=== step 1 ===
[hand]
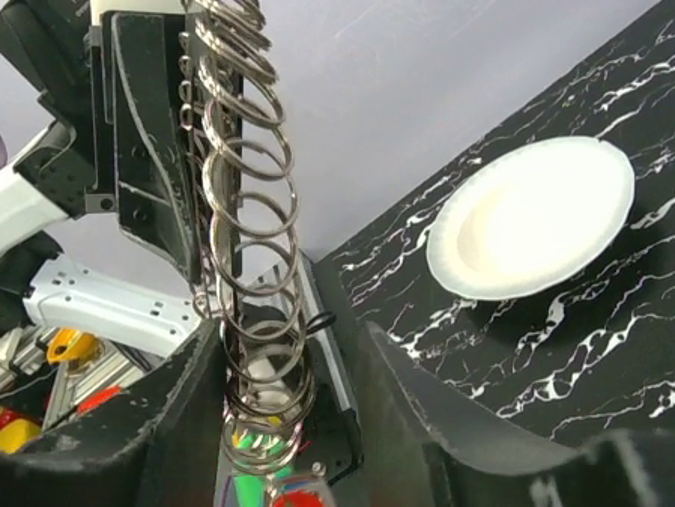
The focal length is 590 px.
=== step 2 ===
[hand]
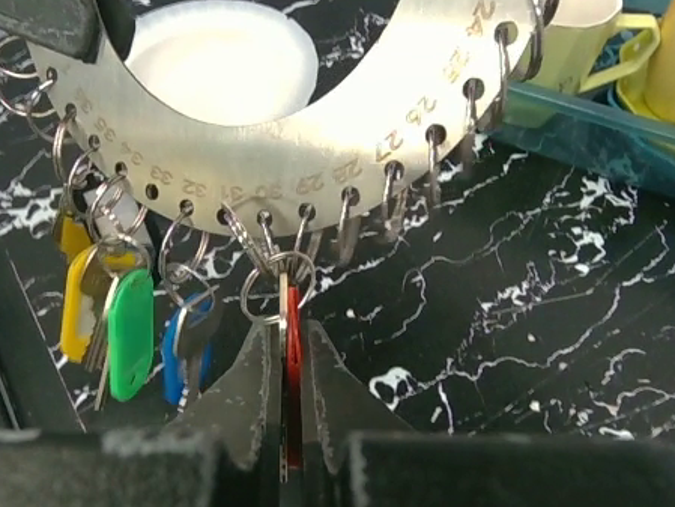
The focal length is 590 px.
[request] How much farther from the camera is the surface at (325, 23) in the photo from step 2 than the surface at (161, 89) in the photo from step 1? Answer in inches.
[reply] 14.1 inches
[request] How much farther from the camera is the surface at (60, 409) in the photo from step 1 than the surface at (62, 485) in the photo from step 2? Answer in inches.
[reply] 39.8 inches
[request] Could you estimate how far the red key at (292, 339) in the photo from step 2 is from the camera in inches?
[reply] 4.7 inches
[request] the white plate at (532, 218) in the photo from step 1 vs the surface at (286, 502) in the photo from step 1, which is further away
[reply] the white plate at (532, 218) in the photo from step 1
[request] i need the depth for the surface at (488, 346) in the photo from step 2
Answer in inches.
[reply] 16.2 inches
